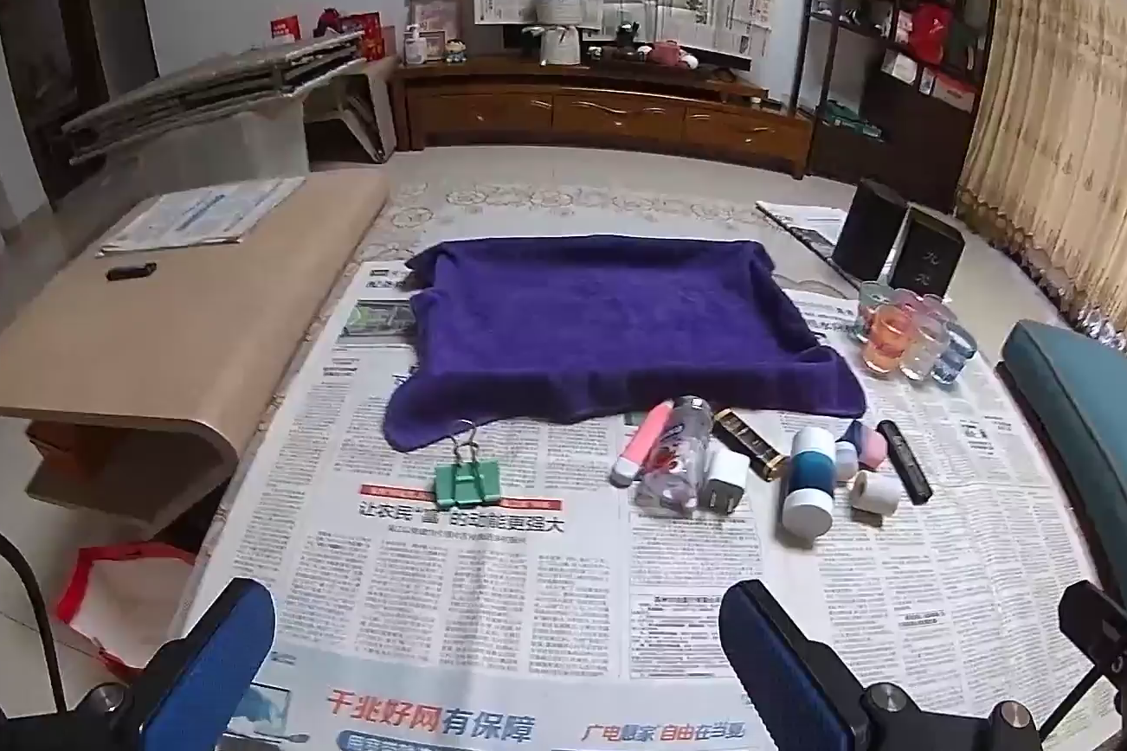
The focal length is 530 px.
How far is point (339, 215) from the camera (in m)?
0.568
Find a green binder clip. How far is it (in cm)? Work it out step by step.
Pixel: (470, 480)
Edge pixels: (439, 465), (498, 463)
Apparent size = sqrt((498 - 439)^2 + (465 - 463)^2) = 59 px
Actual size ≈ 3.7 cm
Distance from the camera = focal length * actual size / apparent size = 530 * 3.7 / 59 = 33.2 cm
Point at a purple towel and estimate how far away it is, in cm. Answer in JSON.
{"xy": [547, 328], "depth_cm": 45.6}
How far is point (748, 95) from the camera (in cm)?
177.2
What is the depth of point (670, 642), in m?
0.272
